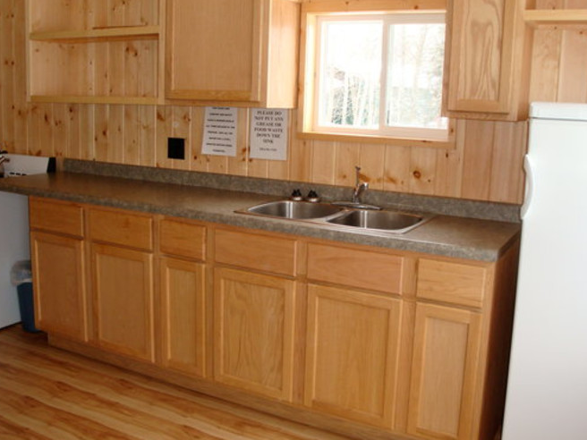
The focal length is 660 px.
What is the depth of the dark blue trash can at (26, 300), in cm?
369.5
